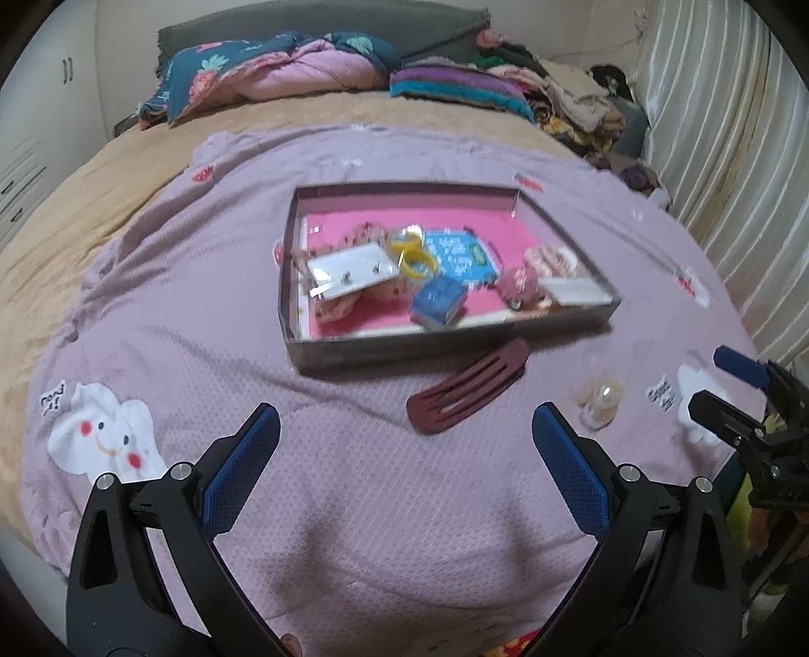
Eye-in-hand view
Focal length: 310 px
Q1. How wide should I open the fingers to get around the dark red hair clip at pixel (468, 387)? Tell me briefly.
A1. Best guess: 3.1 centimetres.

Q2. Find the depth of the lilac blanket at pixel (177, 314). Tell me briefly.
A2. It's roughly 22.8 centimetres from the lens.

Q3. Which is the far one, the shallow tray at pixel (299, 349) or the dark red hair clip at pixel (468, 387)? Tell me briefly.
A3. The dark red hair clip sits farther back.

